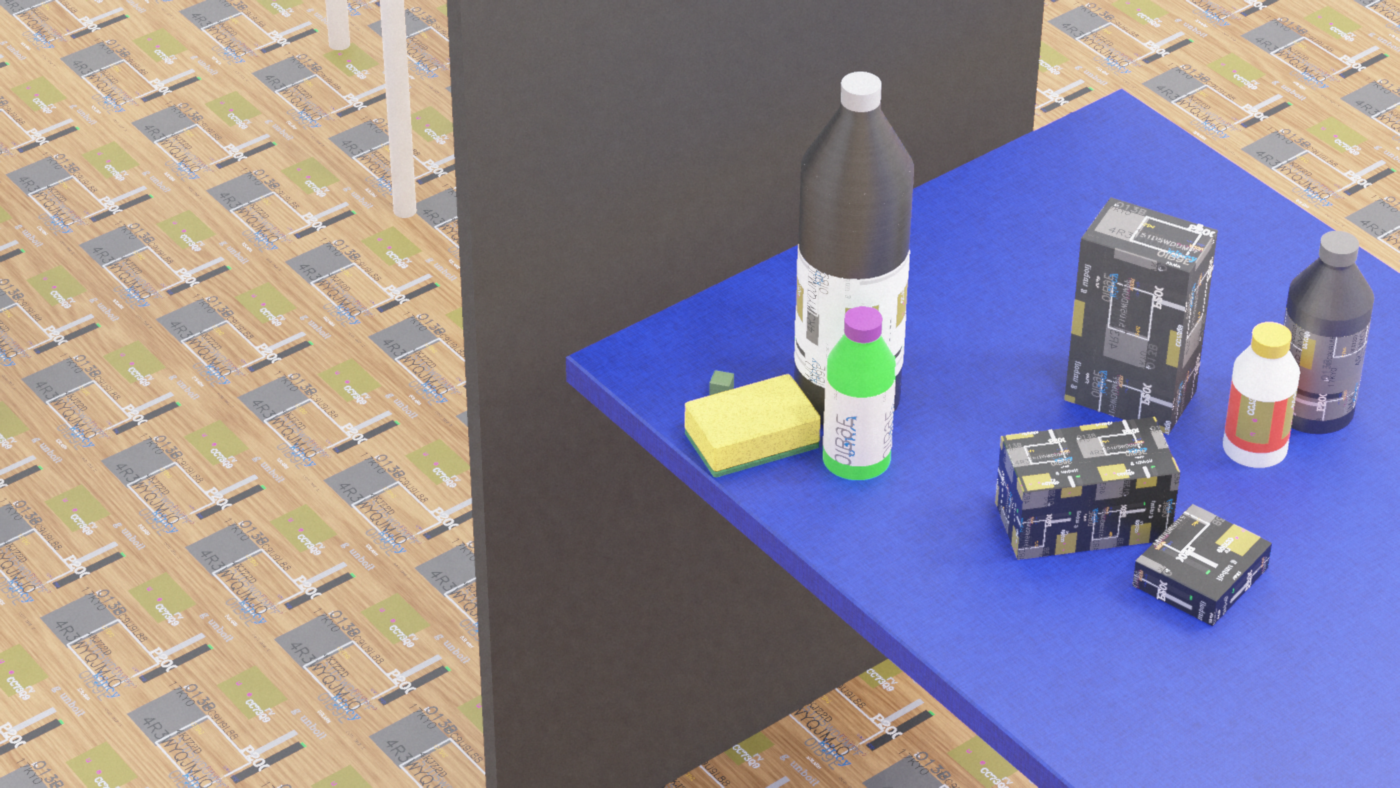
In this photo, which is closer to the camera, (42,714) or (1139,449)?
(1139,449)

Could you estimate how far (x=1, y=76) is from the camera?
4405 millimetres

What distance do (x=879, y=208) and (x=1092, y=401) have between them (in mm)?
283

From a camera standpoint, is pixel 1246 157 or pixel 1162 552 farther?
pixel 1246 157

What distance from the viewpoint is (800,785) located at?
3.457 meters

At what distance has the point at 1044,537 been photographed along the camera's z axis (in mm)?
2608

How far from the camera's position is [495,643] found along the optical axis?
3150 millimetres

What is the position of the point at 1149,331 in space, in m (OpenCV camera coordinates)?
(0.357, -0.050, 2.679)

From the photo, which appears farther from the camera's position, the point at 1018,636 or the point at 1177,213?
the point at 1177,213

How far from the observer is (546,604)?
3.168 m

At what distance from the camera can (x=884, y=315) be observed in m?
2.668

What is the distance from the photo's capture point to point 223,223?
416.9 centimetres

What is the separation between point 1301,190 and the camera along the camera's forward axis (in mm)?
4236

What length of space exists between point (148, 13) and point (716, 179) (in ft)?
5.667

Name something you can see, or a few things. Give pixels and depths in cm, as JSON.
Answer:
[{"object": "sponge", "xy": [752, 425], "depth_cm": 268.8}, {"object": "box", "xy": [1202, 564], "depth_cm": 257.6}]

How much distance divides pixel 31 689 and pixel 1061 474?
4.591 feet

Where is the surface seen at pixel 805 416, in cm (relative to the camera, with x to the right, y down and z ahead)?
(8.4, 1.8, 269.6)

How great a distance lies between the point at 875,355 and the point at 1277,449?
34.2 centimetres
